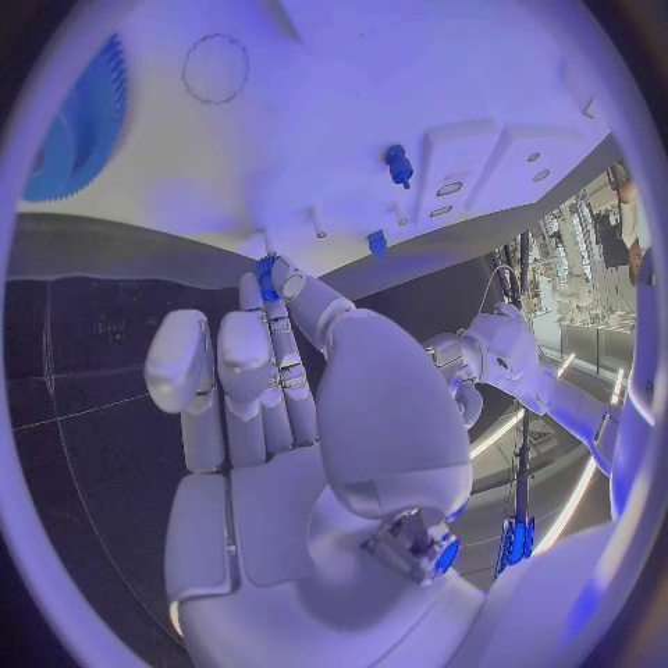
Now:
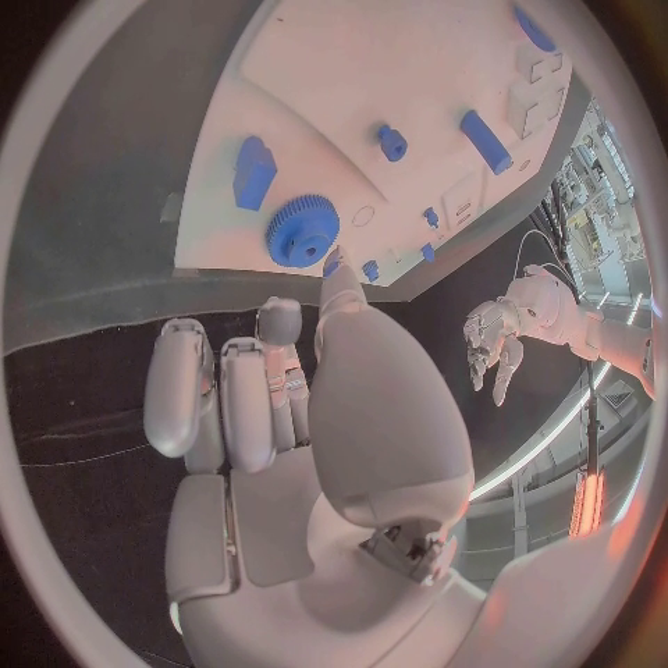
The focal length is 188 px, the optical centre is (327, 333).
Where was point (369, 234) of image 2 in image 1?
[253, 146]
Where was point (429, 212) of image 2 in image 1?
[397, 153]
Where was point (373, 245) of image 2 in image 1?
[270, 185]
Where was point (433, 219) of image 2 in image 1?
[403, 167]
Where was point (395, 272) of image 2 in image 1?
[323, 260]
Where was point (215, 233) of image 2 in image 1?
out of view
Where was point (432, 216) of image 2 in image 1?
[401, 162]
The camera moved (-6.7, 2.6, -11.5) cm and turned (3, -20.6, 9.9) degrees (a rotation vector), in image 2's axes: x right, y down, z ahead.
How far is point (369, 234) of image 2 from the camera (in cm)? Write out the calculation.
In image 1: (253, 146)
Lens distortion: too large to triangulate
Estimated depth ~ 19.7 cm
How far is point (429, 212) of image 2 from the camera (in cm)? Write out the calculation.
In image 1: (397, 153)
Lens distortion: too large to triangulate
Estimated depth ~ 19.1 cm
